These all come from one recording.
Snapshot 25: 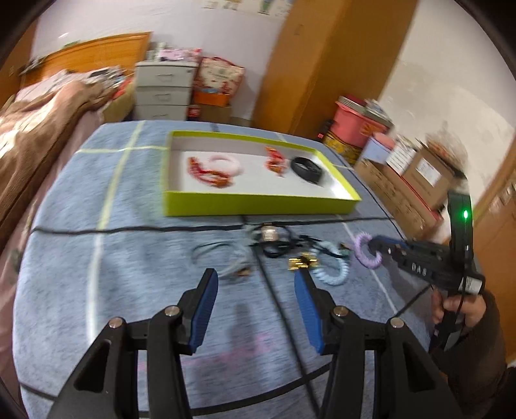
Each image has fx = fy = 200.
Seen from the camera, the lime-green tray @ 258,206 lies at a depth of 22.2 cm.
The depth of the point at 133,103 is 94.0 cm.
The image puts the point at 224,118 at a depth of 150.0 cm.
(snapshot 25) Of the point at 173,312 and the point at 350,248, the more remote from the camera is the point at 350,248.
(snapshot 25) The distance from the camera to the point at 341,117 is 97.8 cm.
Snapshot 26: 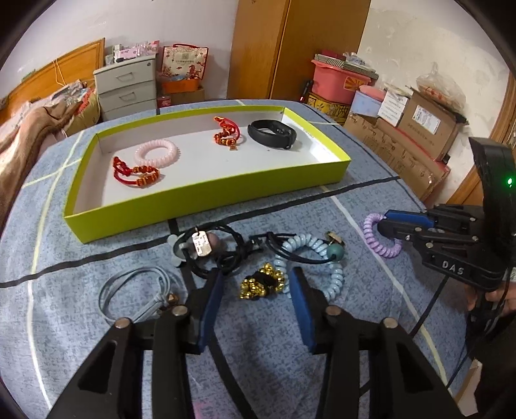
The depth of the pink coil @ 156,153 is 20.1 cm.
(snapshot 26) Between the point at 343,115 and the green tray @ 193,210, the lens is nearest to the green tray @ 193,210.
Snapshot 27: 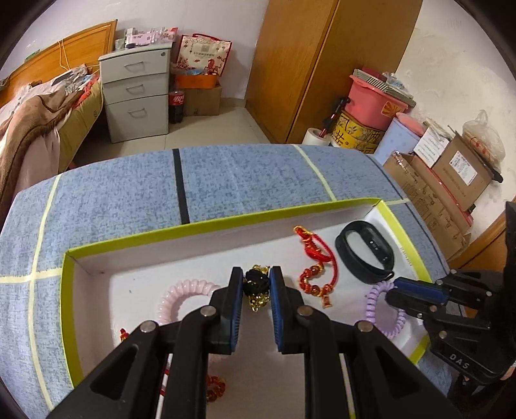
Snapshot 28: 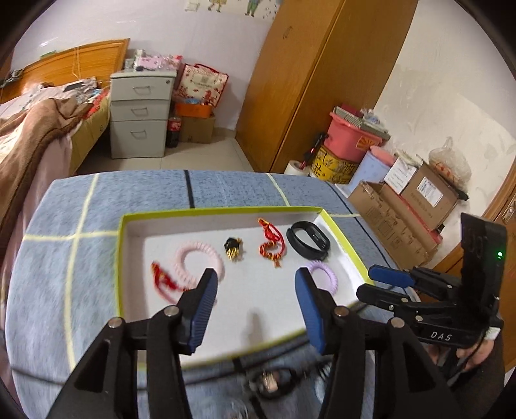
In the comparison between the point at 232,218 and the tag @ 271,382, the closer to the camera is the tag @ 271,382.
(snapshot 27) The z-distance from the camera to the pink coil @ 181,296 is 11.5 cm.
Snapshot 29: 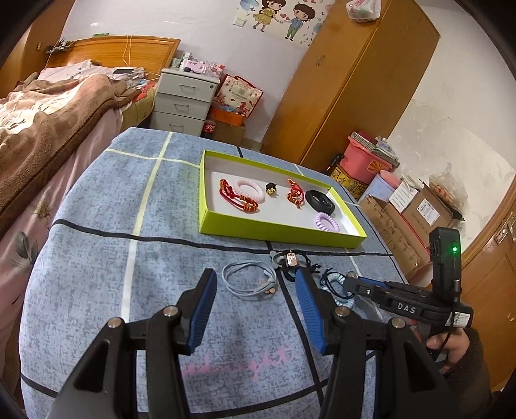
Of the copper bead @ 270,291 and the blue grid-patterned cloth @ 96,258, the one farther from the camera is the copper bead.
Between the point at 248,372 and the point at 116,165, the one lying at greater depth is the point at 116,165.
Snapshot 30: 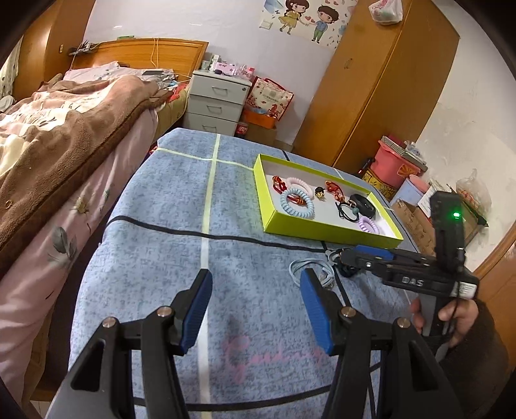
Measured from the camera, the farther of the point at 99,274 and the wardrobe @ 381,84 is the wardrobe @ 381,84.
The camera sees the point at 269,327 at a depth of 15.5 cm.
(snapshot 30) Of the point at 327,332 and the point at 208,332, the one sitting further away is the point at 208,332.
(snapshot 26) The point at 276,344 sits 10.3 cm from the camera.
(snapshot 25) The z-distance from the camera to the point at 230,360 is 12.0 cm.
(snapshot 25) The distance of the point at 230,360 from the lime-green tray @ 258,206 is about 15.8 cm.
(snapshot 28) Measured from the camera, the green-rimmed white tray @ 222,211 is 23.1 cm away.
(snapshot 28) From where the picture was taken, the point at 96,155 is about 98.8 cm away.
